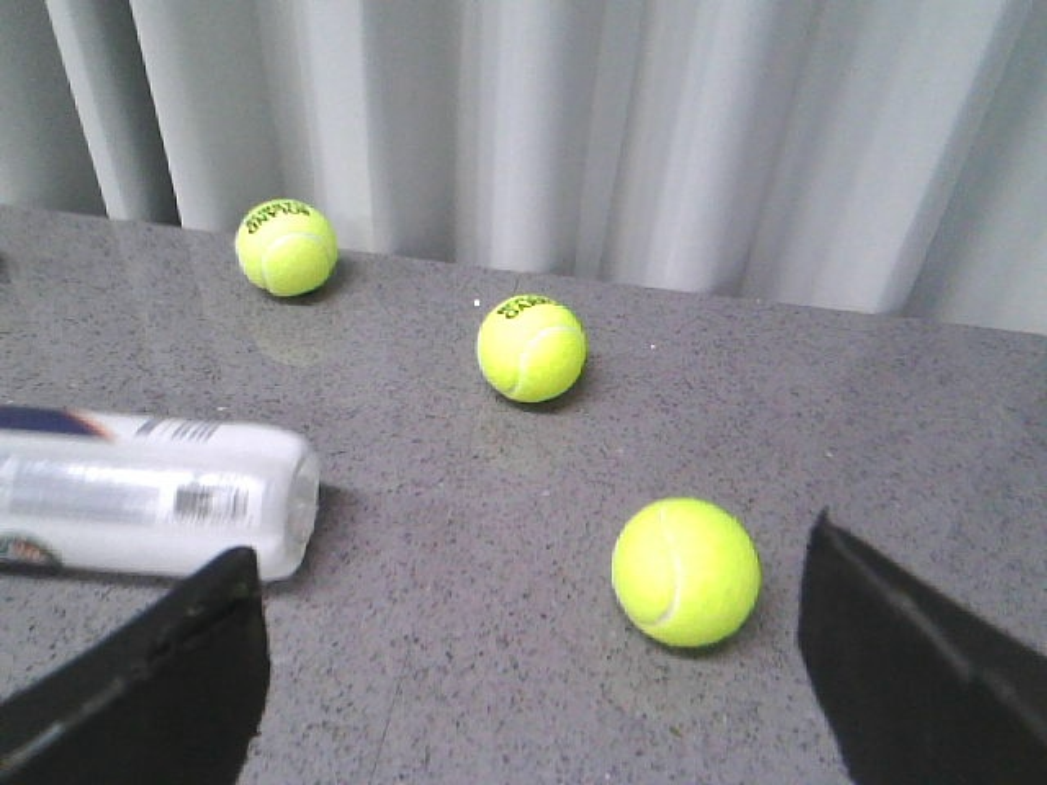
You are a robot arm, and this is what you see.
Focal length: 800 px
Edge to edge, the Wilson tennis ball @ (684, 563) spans 6.6 centimeters.
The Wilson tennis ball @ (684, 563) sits 35.2 centimeters from the camera.
